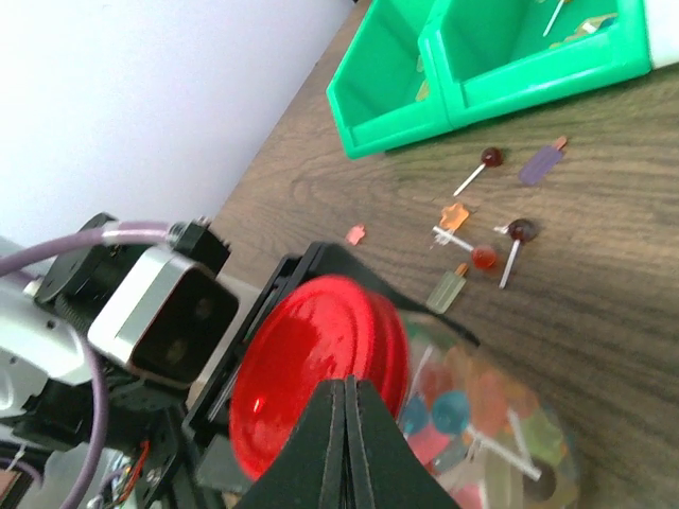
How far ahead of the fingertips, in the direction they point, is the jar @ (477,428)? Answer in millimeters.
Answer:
The forward distance from the fingertips along the gripper's pointing direction to the jar @ (477,428) is 24 mm.
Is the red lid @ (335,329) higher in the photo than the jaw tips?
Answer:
Yes.
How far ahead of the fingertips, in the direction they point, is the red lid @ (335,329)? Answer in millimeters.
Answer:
The forward distance from the fingertips along the gripper's pointing direction to the red lid @ (335,329) is 27 mm.
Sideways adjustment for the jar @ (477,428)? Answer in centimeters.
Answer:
To be in line with the jar @ (477,428), the fingertips should slide 4.3 cm to the right.
